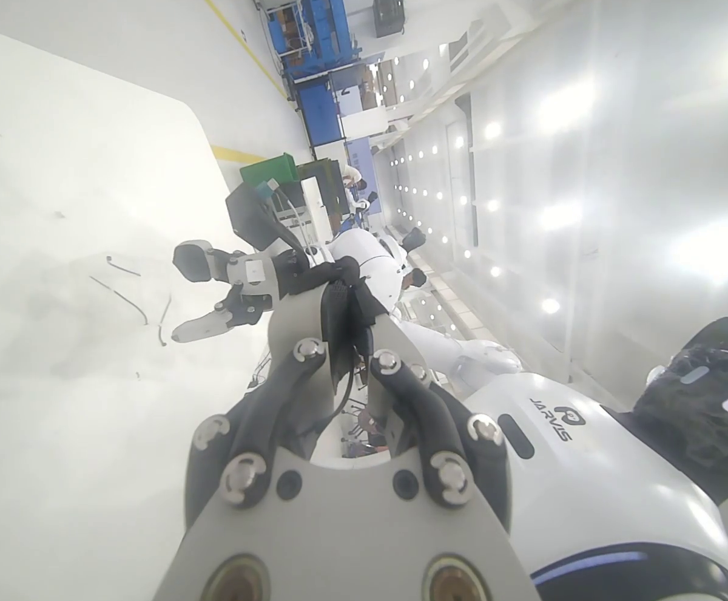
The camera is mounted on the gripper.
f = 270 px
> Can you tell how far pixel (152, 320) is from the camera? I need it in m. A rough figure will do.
It's about 0.39 m away.
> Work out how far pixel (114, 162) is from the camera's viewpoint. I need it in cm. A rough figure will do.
Somewhere near 38 cm.
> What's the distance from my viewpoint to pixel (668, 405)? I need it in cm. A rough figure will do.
Depth: 43 cm.
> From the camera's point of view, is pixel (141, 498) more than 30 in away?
no
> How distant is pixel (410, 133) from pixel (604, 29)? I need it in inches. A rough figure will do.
Somewhere around 144 in.
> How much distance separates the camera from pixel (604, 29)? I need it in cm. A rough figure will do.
Its depth is about 328 cm.
